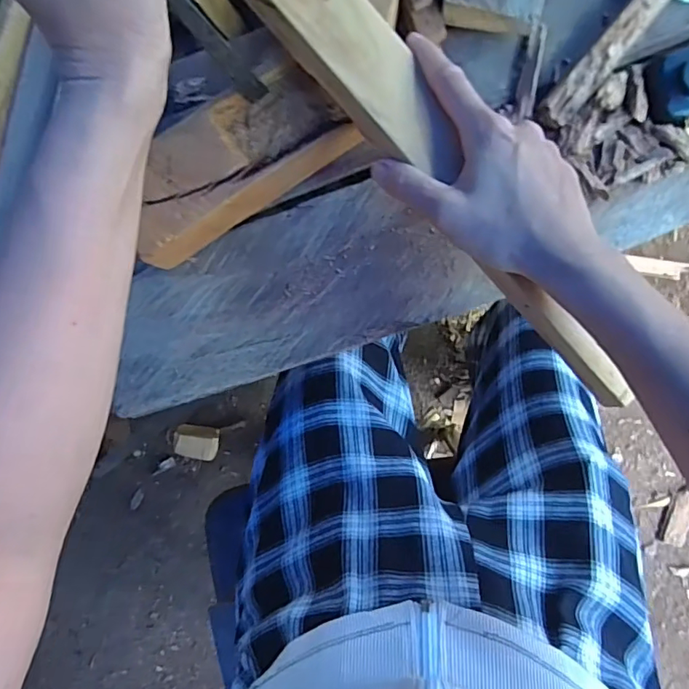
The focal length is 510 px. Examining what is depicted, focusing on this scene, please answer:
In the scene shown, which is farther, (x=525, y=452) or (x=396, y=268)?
(x=525, y=452)

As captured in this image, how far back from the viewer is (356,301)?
0.400m

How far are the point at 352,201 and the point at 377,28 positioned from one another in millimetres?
114

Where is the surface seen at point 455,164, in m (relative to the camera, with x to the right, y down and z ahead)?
(0.066, -0.107, 0.309)

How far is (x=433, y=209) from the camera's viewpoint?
291 mm

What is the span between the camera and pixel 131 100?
0.215m

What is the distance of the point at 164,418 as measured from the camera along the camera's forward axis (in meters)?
1.116

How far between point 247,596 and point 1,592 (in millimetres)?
249

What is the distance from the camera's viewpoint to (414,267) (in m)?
0.394

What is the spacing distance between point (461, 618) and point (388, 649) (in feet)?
0.160

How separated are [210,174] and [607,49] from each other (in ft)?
0.927

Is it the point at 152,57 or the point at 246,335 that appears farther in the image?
the point at 246,335

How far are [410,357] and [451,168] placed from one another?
2.545ft

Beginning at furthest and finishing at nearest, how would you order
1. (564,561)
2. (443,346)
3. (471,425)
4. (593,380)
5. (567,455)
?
(443,346)
(471,425)
(567,455)
(564,561)
(593,380)

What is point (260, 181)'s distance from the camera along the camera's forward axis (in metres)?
0.352

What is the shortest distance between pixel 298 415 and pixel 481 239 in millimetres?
256

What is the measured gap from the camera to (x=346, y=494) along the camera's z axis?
417mm

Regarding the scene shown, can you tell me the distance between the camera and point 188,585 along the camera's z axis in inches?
42.38

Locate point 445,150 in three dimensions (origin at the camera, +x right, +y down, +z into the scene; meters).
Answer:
(0.061, -0.115, 0.311)

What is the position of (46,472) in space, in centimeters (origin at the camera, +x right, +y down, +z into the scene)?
(-13.0, 5.6, 23.0)

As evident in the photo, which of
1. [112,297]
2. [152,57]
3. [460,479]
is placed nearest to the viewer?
[152,57]

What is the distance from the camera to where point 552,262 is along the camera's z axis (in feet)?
0.882
